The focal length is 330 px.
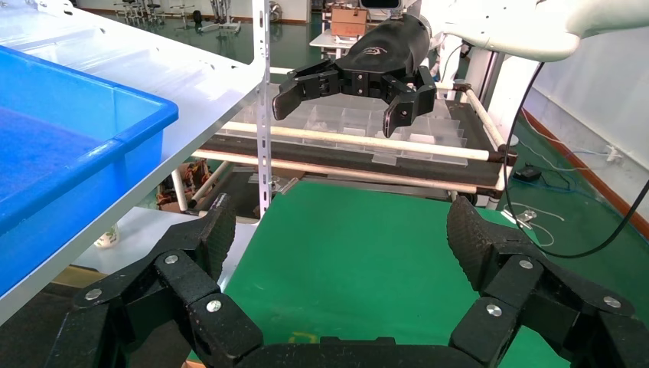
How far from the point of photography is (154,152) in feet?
1.11

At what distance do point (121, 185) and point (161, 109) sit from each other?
0.274 feet

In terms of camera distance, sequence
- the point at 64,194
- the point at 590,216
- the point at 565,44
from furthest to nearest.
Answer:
the point at 590,216, the point at 565,44, the point at 64,194

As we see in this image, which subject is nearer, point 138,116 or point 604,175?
point 138,116

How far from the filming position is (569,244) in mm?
2046

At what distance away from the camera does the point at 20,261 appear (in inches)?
8.66

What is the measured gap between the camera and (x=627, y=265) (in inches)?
76.76

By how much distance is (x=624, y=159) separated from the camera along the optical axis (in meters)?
2.35

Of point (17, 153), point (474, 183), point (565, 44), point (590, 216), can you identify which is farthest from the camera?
point (590, 216)

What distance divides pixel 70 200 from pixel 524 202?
2.68m

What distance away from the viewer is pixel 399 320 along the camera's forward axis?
1.771 ft

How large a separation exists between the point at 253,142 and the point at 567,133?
9.778 ft

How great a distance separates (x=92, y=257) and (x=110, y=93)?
0.57m

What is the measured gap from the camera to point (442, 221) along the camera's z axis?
759 millimetres

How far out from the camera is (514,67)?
1.59 metres

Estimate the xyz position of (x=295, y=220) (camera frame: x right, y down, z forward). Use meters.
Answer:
(-0.066, 0.071, 0.731)

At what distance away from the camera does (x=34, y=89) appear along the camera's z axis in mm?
363

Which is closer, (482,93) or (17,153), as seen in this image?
(17,153)

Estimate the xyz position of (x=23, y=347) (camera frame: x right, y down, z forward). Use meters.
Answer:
(-0.484, 0.256, 0.531)

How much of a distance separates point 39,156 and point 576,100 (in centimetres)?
355.0

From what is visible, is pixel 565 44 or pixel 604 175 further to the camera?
pixel 604 175

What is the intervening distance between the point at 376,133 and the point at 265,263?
628mm

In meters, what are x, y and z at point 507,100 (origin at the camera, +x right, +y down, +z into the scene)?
(0.909, -0.438, 1.647)
